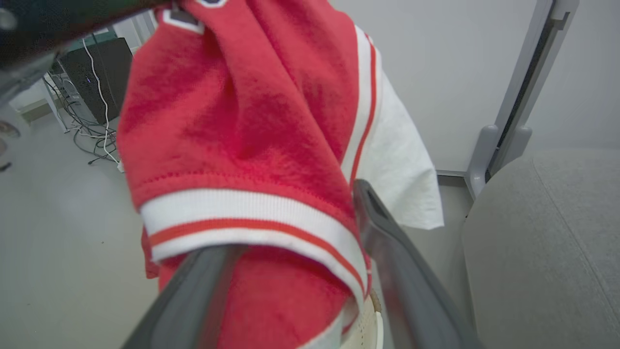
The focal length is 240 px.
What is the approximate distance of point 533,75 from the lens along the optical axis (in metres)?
0.523

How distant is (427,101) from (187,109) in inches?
26.49

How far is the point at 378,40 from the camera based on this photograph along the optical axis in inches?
22.24

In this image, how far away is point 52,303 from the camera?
1.974 feet

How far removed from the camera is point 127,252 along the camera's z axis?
71.3 cm

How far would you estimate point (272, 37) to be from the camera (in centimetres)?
8.1

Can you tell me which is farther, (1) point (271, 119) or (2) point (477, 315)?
(2) point (477, 315)

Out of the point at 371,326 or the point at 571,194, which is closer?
the point at 571,194

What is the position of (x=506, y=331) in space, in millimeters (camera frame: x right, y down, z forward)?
(252, 202, 283)

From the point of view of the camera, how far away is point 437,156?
0.711 metres

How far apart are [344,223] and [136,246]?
0.867m

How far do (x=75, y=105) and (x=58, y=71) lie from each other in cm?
21.4

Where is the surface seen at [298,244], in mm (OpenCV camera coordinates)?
(-3, 23, 77)

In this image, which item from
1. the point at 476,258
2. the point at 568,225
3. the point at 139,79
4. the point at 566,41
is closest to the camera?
the point at 139,79

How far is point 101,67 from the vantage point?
1.398 meters

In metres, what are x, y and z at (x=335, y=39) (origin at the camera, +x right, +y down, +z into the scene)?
(0.011, -0.052, 0.092)

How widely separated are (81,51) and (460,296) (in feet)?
6.591

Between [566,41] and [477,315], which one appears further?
[566,41]

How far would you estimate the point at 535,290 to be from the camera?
0.828 ft

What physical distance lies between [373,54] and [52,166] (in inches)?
69.99

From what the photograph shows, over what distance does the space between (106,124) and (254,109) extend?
6.186 feet

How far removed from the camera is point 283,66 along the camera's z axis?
0.081 m

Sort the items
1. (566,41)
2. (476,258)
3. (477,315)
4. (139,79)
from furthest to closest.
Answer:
(566,41) > (476,258) > (477,315) > (139,79)
